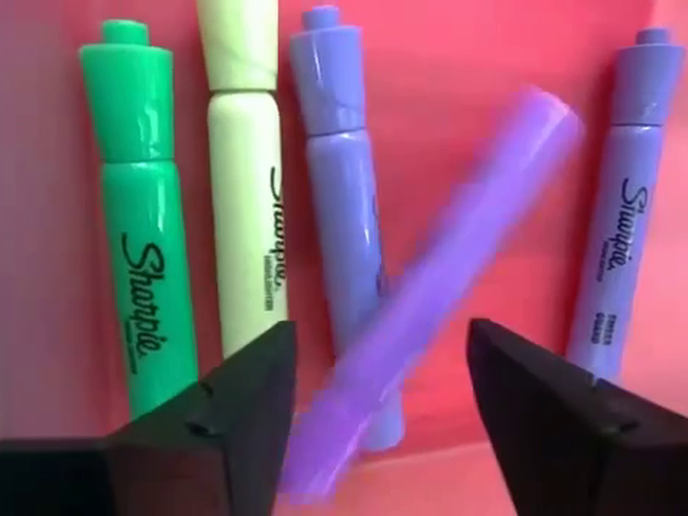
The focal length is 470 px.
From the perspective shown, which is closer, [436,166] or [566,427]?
[566,427]

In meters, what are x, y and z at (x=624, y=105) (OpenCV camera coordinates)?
(0.089, -0.048, 0.146)

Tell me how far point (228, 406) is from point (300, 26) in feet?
0.313

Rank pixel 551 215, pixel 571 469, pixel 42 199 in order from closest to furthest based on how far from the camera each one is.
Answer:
pixel 571 469
pixel 42 199
pixel 551 215

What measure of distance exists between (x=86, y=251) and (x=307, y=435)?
2.74 inches

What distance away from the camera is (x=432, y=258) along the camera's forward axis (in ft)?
0.380

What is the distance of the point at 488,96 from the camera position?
0.468ft

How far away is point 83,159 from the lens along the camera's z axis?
107mm

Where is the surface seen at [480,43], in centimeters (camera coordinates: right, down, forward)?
(4.0, -6.3, 13.7)

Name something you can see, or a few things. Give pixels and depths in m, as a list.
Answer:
- purple marker (450, 273): 0.114 m

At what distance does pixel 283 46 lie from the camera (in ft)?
0.385

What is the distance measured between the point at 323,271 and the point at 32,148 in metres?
0.073

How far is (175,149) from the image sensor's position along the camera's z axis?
0.110m

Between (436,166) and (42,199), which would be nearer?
(42,199)

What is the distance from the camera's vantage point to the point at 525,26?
14.1cm

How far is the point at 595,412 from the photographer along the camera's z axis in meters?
0.063

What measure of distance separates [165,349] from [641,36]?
0.166 metres

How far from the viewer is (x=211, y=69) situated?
9.9 cm
